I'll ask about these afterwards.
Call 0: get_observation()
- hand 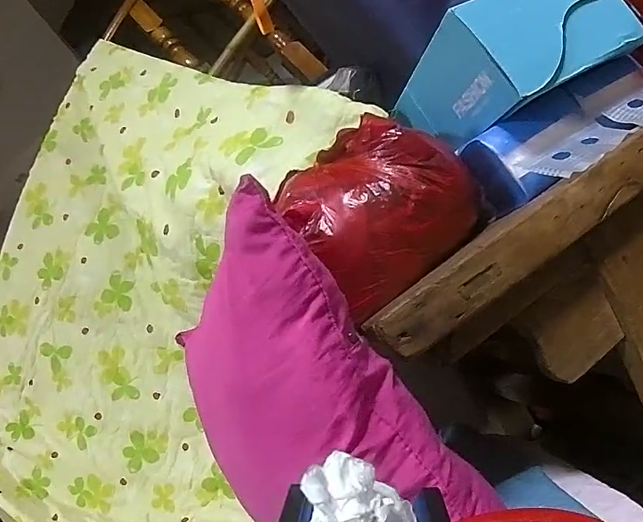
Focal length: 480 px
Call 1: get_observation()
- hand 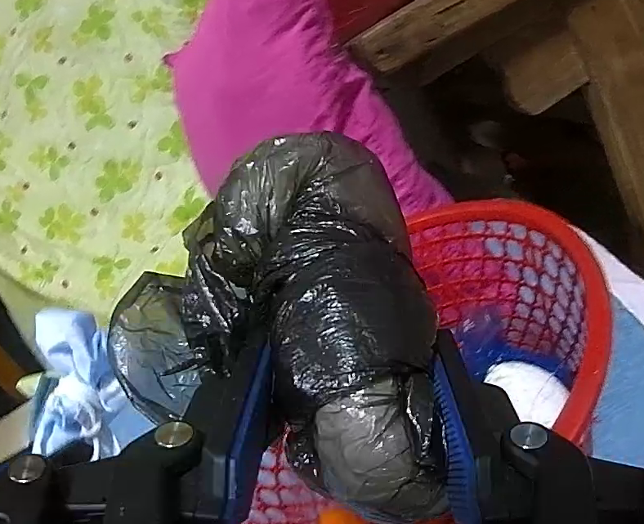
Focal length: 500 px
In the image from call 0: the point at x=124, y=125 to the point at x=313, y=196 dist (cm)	87
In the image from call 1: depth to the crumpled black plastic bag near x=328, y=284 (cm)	11
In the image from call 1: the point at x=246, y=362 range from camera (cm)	10
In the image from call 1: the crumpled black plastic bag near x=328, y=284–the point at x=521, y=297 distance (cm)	23
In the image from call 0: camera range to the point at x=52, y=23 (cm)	242
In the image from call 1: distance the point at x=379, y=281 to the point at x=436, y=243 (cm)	23
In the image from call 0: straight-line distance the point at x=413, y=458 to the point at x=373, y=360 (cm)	7
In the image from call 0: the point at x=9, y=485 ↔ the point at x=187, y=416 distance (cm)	58
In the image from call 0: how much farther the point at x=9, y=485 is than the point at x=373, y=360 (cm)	71
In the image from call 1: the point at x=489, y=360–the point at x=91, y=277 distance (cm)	104
